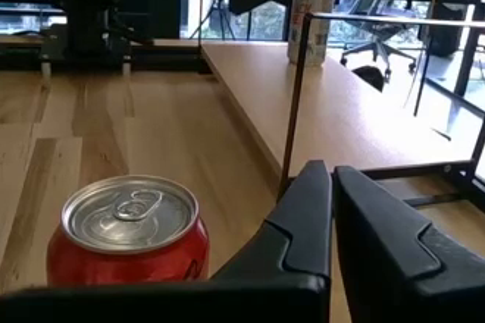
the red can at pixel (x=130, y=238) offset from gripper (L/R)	7 centimeters to the left
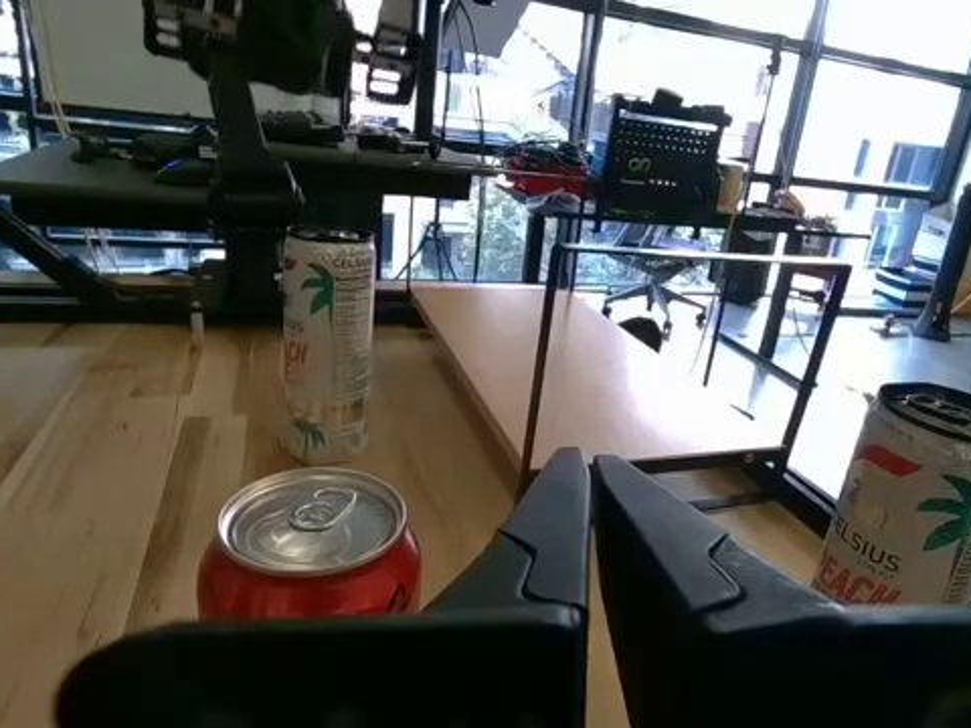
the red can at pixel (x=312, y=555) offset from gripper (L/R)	7 centimeters to the left
